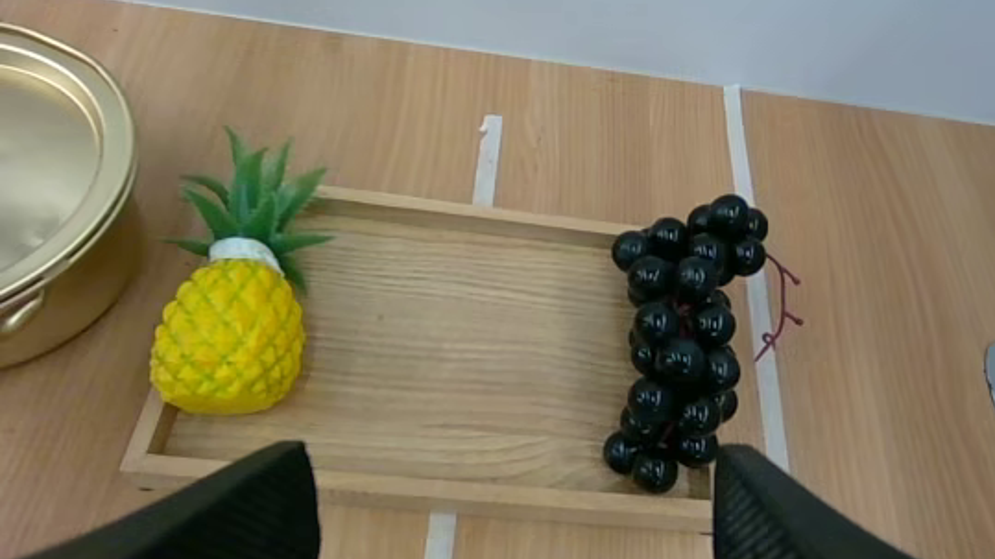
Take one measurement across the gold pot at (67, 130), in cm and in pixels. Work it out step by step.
Physical size ≈ 13.7 cm
Opposite edges: (70, 48), (70, 336)
Size in the image = 336 - 48 = 288 px
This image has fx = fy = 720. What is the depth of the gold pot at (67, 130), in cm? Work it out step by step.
Distance from the camera = focal length · physical size / size in the image = 720 · 13.7 / 288 = 34.2 cm
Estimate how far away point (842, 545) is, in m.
0.080
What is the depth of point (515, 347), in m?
0.370
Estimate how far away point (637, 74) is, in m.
0.507
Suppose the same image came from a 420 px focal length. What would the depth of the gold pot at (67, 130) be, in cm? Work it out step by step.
Distance from the camera = focal length · physical size / size in the image = 420 · 13.7 / 288 = 20.0 cm
